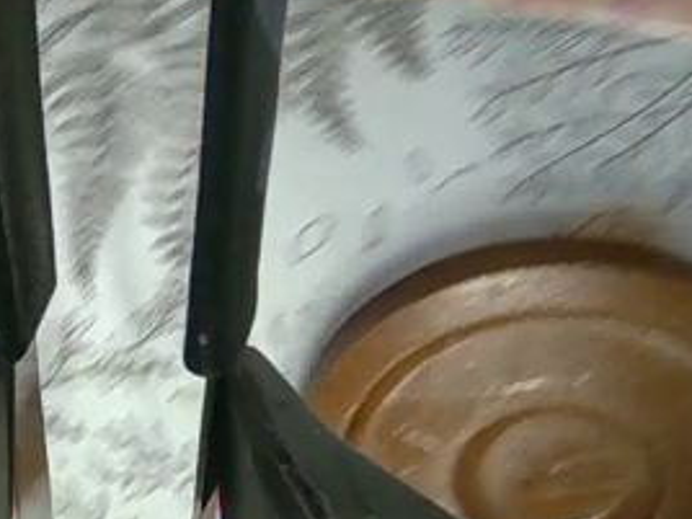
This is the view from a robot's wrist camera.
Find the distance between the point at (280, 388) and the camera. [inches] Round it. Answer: around 5 in
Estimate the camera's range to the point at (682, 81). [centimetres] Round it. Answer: around 21 cm
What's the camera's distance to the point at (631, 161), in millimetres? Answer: around 217 mm
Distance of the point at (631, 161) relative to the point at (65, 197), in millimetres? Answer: around 109 mm
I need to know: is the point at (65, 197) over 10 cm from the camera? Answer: yep
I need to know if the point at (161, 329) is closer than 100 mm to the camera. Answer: nope
